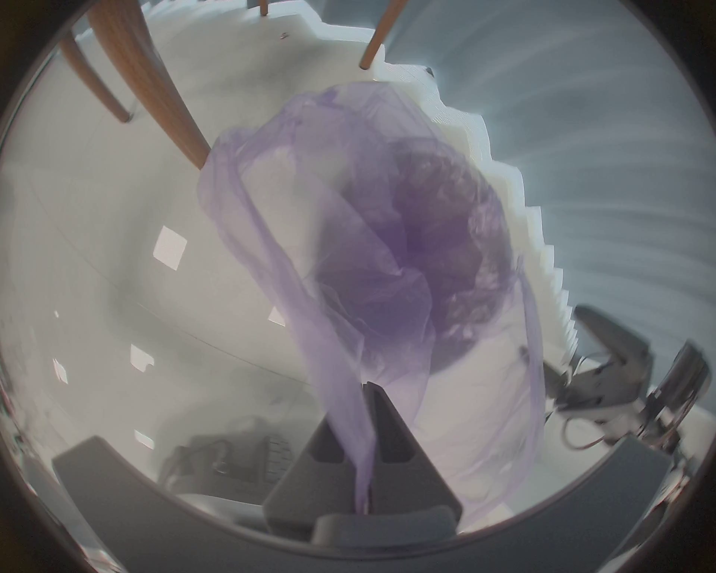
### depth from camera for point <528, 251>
approx. 61.1 cm

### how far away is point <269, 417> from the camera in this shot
approx. 40.7 cm

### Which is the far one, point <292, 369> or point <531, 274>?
point <531, 274>

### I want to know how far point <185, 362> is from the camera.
approx. 32.5 cm

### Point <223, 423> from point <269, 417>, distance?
approx. 12.2 cm

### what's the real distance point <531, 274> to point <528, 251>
approx. 9.6 cm

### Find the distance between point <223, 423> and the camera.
approx. 35.9 cm

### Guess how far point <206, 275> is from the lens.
approx. 31.3 cm

